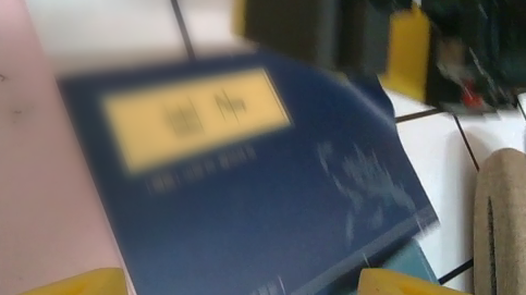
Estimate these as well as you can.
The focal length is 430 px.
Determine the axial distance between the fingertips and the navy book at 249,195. approximately 9.4 cm
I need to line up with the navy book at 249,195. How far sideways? 0.4 cm right
